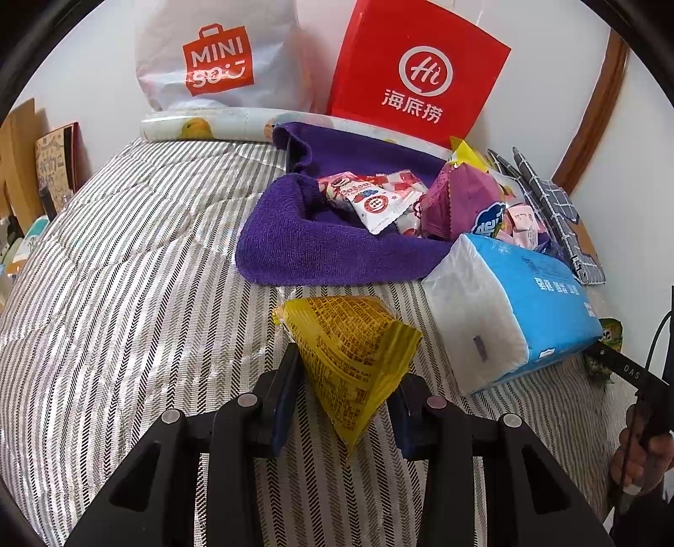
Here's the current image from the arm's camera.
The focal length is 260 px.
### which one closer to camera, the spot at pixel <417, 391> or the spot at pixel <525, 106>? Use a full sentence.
In the depth comparison of the spot at pixel <417, 391> and the spot at pixel <525, 106>, the closer one is the spot at pixel <417, 391>.

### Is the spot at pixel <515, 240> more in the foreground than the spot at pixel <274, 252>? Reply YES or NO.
NO

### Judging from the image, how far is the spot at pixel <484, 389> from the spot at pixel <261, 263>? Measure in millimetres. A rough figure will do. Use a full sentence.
The distance from the spot at pixel <484, 389> to the spot at pixel <261, 263> is 149 mm.

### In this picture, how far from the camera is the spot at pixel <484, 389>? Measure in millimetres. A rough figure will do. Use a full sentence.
From the viewpoint of this photo, the spot at pixel <484, 389> is 128 mm away.

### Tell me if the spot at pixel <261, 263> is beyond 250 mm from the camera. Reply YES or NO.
NO

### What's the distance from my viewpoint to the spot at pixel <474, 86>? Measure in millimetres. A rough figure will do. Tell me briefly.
The depth of the spot at pixel <474, 86> is 274 mm.

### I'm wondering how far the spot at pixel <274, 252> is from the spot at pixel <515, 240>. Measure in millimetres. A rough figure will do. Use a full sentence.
The real-world distance between the spot at pixel <515, 240> and the spot at pixel <274, 252> is approximately 265 mm.

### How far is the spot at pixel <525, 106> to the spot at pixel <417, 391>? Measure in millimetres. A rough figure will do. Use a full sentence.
The spot at pixel <525, 106> and the spot at pixel <417, 391> sit about 692 mm from each other.

